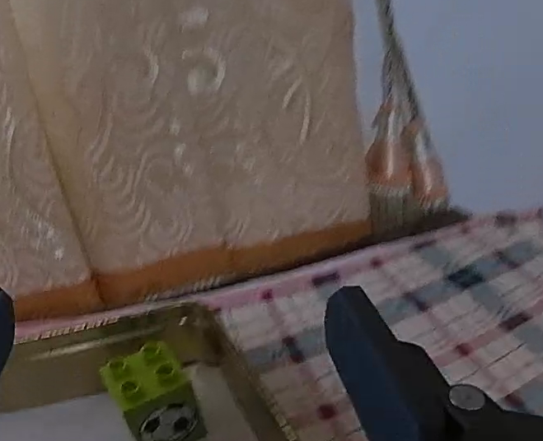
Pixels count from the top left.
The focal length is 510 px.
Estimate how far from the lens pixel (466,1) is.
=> 0.419 metres
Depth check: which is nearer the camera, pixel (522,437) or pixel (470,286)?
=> pixel (522,437)
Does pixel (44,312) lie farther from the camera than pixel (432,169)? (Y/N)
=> N
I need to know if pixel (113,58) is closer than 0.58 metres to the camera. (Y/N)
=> Y
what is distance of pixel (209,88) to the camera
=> 0.295 metres
